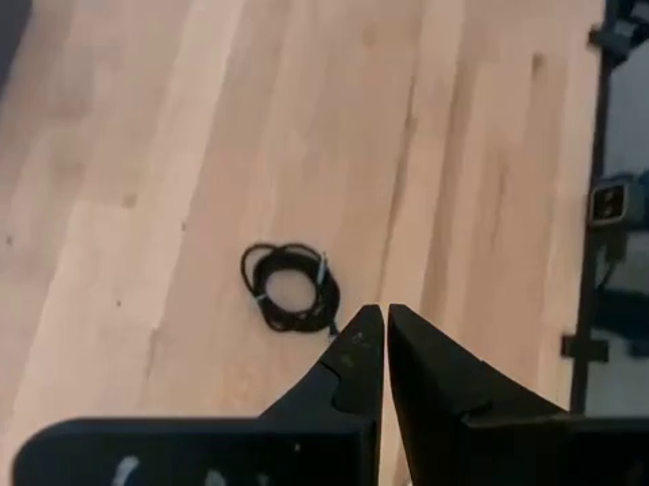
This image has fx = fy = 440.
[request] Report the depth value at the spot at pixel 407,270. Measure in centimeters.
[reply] 43.6 cm.
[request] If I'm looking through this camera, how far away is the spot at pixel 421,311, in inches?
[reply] 17.0 in.
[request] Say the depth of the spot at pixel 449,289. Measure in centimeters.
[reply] 44.2 cm.
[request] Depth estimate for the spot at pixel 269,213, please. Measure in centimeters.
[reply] 41.7 cm.
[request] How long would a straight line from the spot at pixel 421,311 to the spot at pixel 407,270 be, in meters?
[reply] 0.043 m.
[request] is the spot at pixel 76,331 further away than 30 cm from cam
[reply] Yes.
